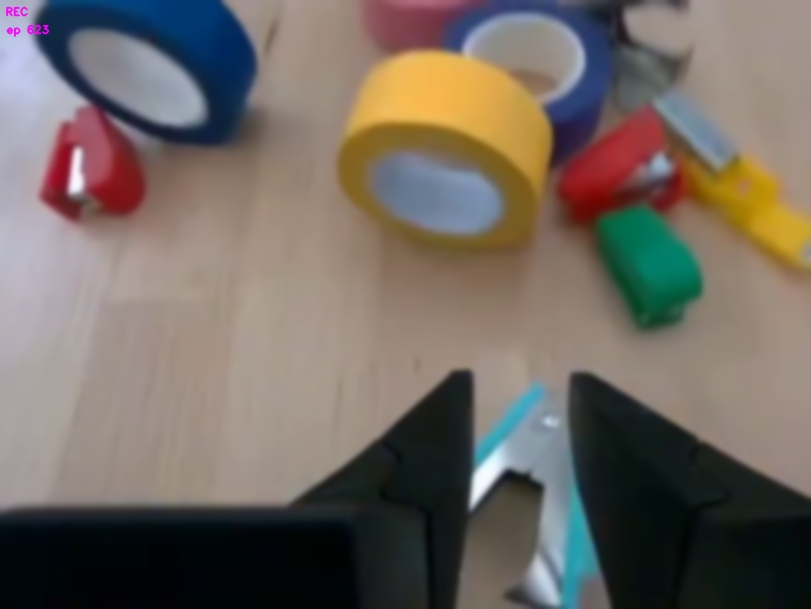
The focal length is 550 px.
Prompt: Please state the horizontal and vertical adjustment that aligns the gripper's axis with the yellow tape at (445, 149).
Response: Left 0.018 metres; up 0.043 metres.

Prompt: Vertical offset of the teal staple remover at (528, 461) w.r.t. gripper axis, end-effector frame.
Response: Down 0.042 metres.

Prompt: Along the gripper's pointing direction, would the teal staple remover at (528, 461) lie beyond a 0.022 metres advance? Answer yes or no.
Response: Yes.

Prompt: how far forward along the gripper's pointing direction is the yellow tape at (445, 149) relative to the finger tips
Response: 0.051 metres.

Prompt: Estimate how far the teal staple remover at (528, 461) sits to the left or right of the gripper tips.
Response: Right 0.005 metres.

